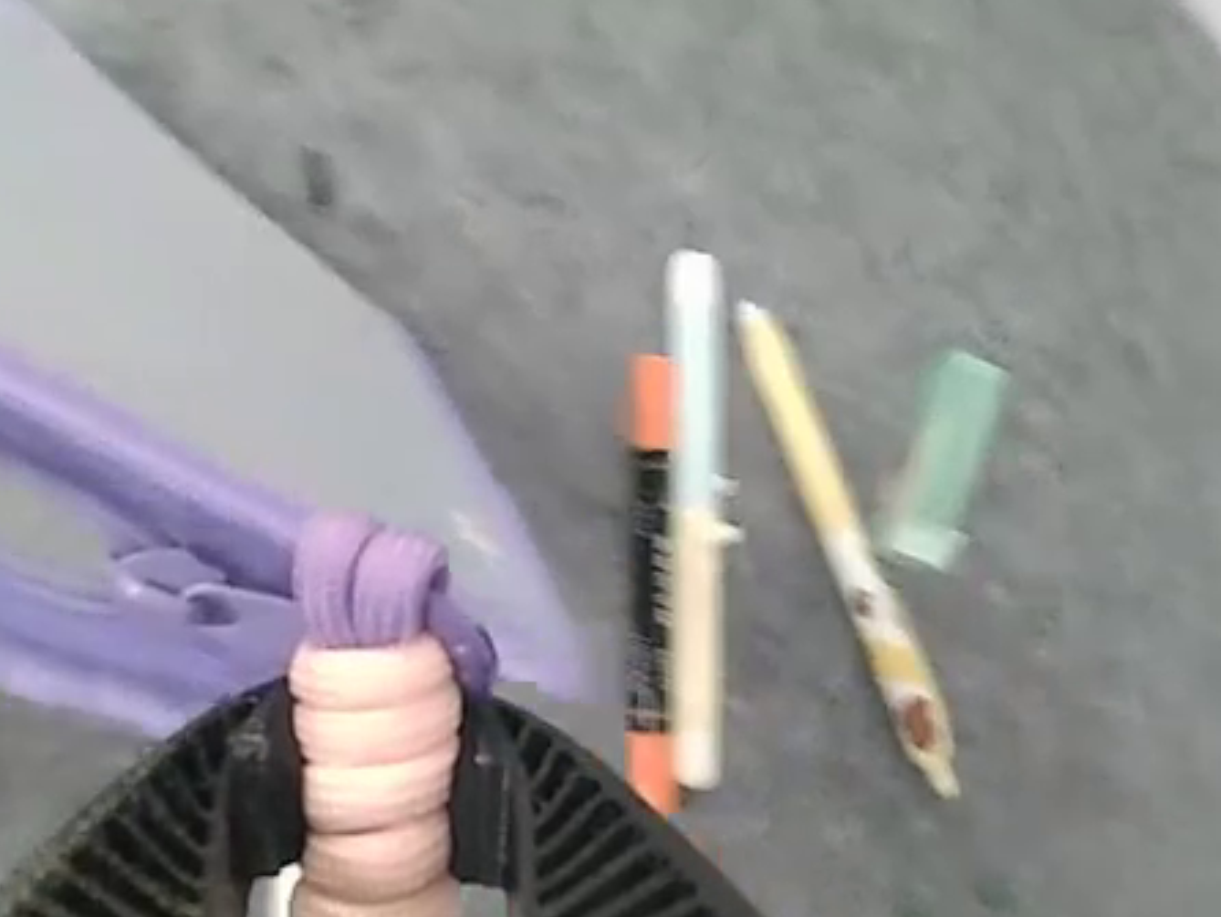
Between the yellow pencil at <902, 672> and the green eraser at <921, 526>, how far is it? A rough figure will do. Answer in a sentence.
The distance from the green eraser at <921, 526> to the yellow pencil at <902, 672> is 39 mm.
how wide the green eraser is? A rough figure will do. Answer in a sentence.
Measured across, the green eraser comes to 19 mm.
